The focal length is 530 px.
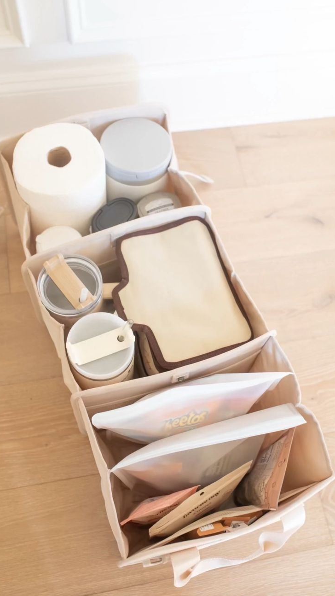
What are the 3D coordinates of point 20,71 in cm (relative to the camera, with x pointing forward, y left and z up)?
(106, 30, 46)

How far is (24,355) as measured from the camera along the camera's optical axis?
1019 millimetres

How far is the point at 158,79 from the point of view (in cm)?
115

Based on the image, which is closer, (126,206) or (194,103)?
(126,206)

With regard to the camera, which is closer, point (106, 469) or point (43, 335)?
point (106, 469)

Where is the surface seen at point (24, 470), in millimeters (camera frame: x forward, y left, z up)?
(930, 253, -304)

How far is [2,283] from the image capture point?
3.57 ft

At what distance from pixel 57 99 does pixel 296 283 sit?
2.14 ft

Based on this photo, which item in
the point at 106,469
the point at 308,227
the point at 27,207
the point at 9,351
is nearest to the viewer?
the point at 106,469

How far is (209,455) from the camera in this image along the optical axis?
77 cm

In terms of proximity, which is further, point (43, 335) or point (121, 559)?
point (43, 335)

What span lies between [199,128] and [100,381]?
79 cm

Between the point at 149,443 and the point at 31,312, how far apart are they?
416 mm

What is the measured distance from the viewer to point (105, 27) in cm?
101

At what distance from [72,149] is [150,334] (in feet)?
1.12

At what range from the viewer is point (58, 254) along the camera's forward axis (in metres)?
0.80

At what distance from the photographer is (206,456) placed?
768 millimetres

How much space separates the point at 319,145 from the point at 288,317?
491 millimetres

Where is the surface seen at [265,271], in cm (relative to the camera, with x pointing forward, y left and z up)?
(115, -21, 6)

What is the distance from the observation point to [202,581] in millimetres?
878

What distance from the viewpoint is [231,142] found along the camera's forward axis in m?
1.30

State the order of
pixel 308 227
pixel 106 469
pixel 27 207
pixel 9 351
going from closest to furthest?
pixel 106 469
pixel 27 207
pixel 9 351
pixel 308 227

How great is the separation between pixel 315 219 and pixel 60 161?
2.01 feet
